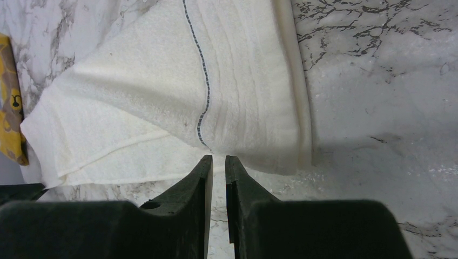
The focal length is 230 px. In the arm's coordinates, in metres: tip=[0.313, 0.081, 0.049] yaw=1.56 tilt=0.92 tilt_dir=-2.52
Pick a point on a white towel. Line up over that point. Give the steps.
White towel: at (186, 91)
Where the gripper would land: (239, 152)
Offset right in the picture ≈ -0.056 m
Offset up in the picture ≈ 0.042 m
Picture right, in the arm's axes = (cos(yaw), sin(yaw)) = (cos(1.56), sin(1.56)) = (0.011, 1.000)
Picture up, in the arm's axes = (-sin(yaw), cos(yaw)) = (-1.000, 0.011)
Move = offset right × picture right + offset up × picture up = -0.056 × (0.011, 1.000) + 0.042 × (-1.000, 0.011) = (-0.043, -0.056) m
New position = tip + move = (0.313, 0.081) + (-0.043, -0.056) = (0.270, 0.025) m
Length of the move = √((-0.043)² + (-0.056)²) = 0.071 m
Lined up before the move (within 0.02 m)? 0.071 ≥ 0.02, so no
